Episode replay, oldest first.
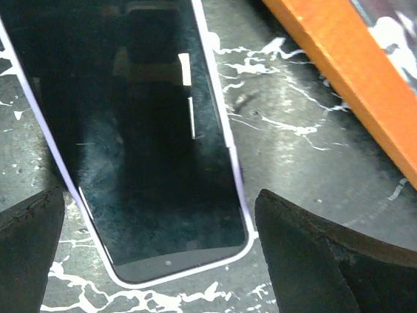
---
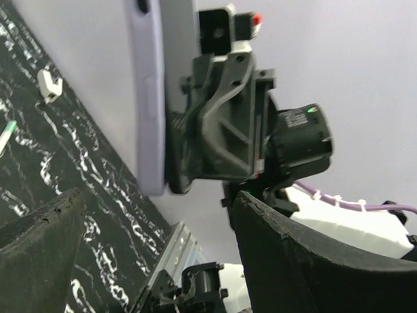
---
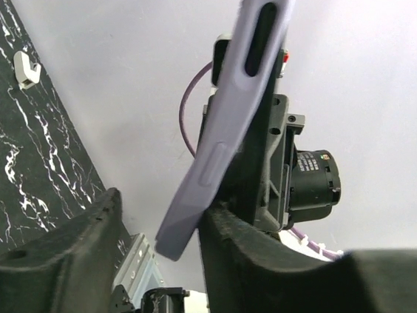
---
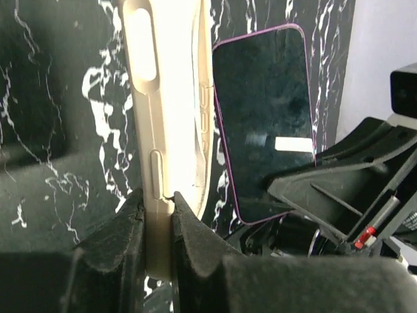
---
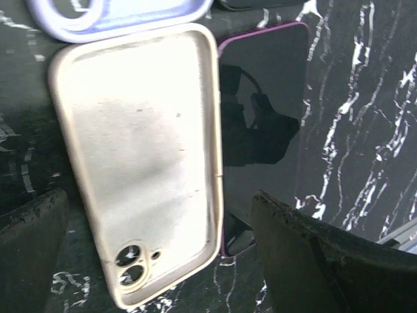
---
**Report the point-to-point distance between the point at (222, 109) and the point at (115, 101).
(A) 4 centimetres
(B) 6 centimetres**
B

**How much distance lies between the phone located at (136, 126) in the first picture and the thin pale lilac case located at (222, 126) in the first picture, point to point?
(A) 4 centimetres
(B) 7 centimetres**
A

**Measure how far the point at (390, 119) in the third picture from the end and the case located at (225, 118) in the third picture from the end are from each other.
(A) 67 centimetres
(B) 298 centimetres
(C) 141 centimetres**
A

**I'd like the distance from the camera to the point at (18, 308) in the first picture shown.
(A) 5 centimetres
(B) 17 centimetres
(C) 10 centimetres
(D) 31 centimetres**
C

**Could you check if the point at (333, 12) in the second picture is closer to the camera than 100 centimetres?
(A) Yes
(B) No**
A

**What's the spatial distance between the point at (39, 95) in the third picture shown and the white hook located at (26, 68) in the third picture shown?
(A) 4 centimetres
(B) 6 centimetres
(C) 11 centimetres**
B

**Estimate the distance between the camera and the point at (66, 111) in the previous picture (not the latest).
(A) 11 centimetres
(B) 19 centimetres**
B

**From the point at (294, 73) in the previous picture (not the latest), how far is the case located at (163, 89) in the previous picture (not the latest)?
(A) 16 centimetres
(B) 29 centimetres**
A

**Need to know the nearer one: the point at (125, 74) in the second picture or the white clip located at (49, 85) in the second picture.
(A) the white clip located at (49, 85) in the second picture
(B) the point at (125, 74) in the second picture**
A

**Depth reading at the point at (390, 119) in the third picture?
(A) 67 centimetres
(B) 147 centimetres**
A

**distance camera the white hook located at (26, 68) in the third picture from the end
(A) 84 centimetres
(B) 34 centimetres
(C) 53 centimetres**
C

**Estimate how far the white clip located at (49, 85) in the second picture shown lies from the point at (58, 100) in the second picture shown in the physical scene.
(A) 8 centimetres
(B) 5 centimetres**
B

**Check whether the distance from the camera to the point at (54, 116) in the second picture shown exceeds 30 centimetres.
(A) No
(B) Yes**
B

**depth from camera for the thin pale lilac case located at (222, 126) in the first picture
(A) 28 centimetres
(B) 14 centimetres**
B

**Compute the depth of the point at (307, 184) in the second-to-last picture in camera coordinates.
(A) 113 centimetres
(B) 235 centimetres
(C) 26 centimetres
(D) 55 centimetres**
C

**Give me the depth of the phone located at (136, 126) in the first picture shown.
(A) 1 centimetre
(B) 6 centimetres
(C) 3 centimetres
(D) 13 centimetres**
D

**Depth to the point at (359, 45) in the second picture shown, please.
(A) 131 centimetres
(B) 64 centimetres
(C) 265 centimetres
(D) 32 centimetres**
B

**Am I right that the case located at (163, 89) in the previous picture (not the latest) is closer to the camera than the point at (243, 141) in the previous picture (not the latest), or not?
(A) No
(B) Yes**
B

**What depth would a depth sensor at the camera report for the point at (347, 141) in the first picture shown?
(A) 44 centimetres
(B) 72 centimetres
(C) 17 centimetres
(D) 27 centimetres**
C

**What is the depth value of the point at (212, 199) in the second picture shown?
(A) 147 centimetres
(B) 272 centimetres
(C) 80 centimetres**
C

